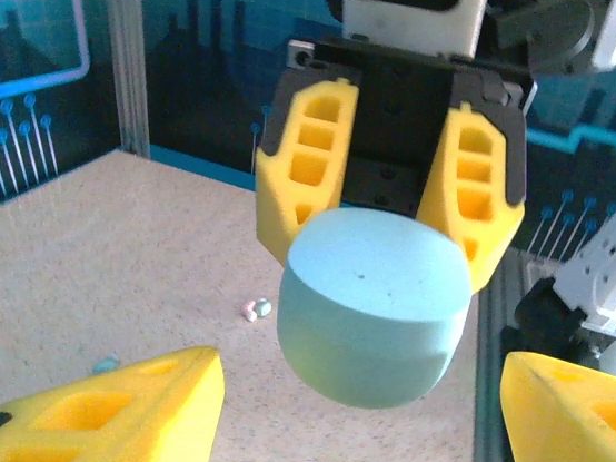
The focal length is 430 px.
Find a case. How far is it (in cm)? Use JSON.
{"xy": [374, 316], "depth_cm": 7.3}
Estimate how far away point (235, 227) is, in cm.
68.2
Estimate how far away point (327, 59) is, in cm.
15.7
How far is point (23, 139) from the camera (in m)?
0.658
